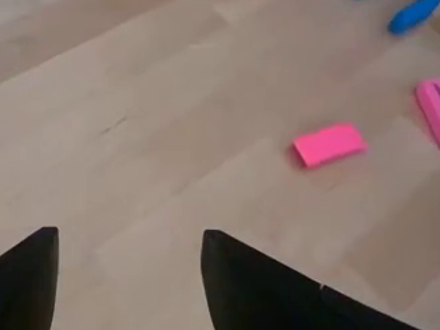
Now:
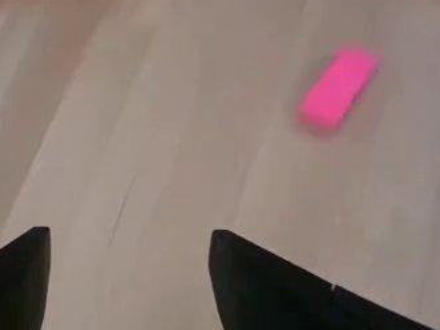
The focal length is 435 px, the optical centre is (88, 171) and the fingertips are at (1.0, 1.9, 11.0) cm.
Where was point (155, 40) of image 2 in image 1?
[219, 33]
